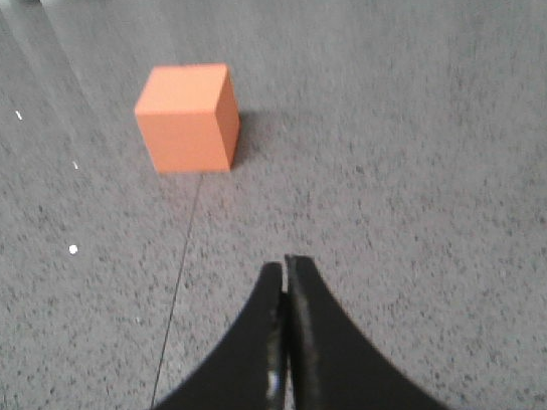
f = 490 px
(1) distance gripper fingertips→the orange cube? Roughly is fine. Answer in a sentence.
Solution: The gap from the gripper tips to the orange cube is around 261 millimeters.
